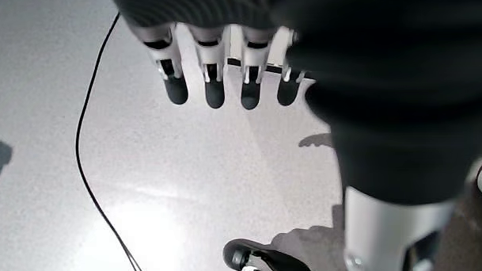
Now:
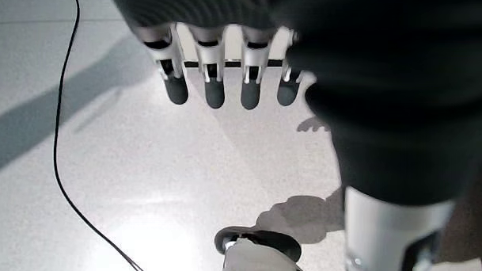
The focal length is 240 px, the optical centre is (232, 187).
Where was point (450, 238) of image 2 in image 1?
out of view
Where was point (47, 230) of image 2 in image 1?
[56, 202]
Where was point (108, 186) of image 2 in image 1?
[125, 170]
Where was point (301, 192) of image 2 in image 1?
[324, 219]
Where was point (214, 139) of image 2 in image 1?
[243, 144]
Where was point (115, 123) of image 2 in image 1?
[145, 106]
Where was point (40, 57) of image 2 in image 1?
[84, 25]
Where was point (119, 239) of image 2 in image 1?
[125, 227]
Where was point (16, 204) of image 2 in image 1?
[30, 169]
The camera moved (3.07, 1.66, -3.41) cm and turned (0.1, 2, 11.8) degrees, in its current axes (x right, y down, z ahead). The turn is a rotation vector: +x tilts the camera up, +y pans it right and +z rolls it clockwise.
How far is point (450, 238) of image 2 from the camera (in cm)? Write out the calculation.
Same point in image 1: out of view, so can't triangulate
Estimated depth ≈ 56.1 cm
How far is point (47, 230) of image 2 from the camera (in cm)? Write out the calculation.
Same point in image 1: (56, 202)
Lens distortion: small
Without the rotation = (56, 202) rotated by (-0.1, -2, -11.8) degrees = (50, 240)
Shift in y = 240 − 230 = 10 px
Pixels from centre = 240 − 187 = 53 px
Depth = (focal length × move down − pixels from centre × move ahead) / shift = (240 × 1.66 − 53 × (-3.41)) / 10 = (398.4 − (-180.73)) / 10 = 579.13 / 10 = 57.9 cm
